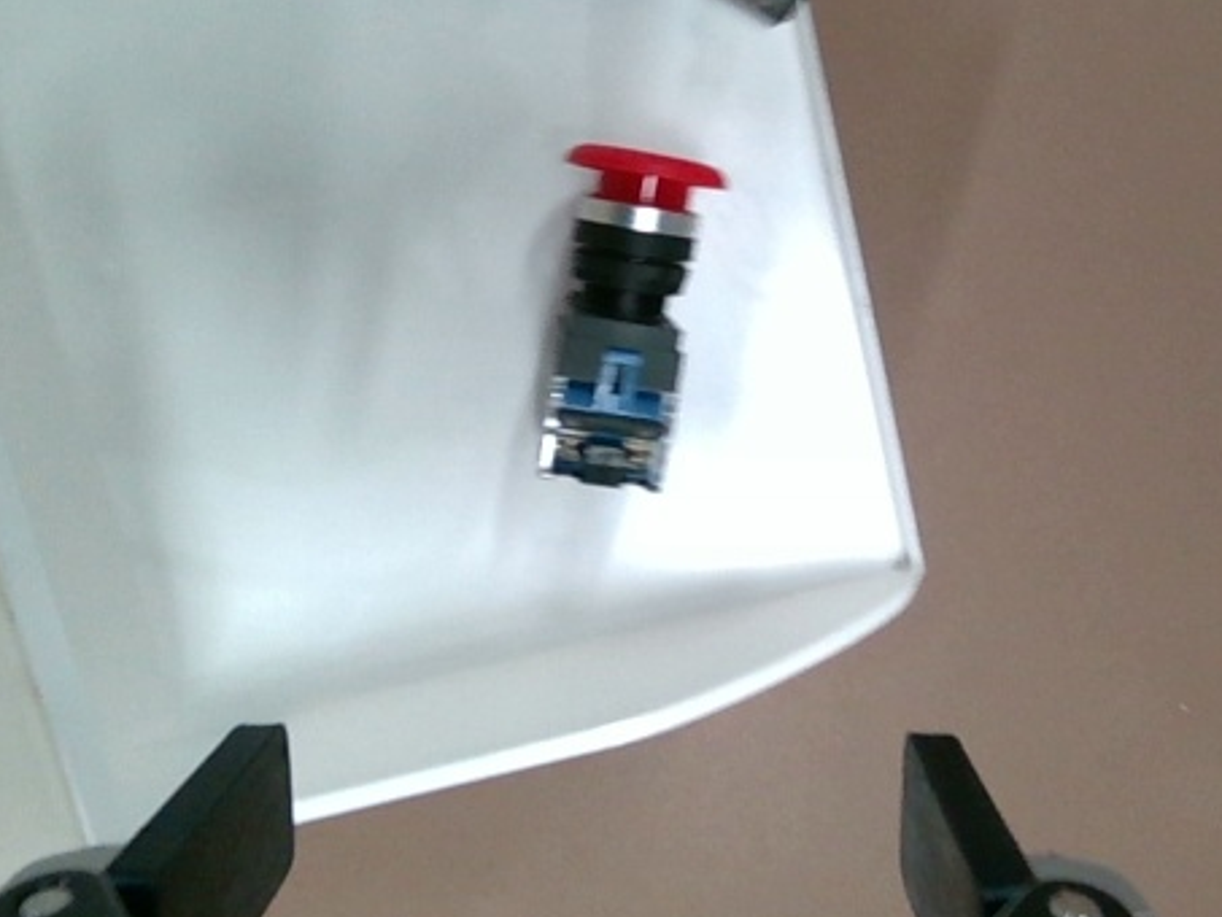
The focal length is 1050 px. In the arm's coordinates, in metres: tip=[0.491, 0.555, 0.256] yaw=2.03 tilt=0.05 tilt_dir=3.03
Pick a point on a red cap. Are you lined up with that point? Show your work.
Red cap: at (643, 179)
Going straight down, the gripper lands at: (622, 552)
Error right in the image ~ 0.007 m
Error up in the image ~ 0.100 m
Image right, in the arm's axes = (cos(yaw), sin(yaw)) = (cos(2.03), sin(2.03)) = (-0.443, 0.896)
Image up, in the arm's axes = (-sin(yaw), cos(yaw)) = (-0.896, -0.443)
Move = error right * image right + error up * image up = 0.007 * (-0.443, 0.896) + 0.100 * (-0.896, -0.443) = (-0.093, -0.038) m
Target = tip + move = (0.491, 0.555) + (-0.093, -0.038) = (0.398, 0.517) m
Length of the move = sqrt((-0.093)**2 + (-0.038)**2) = 0.100 m
Lined up (within 0.02 m)? 0.100 >= 0.02, so no
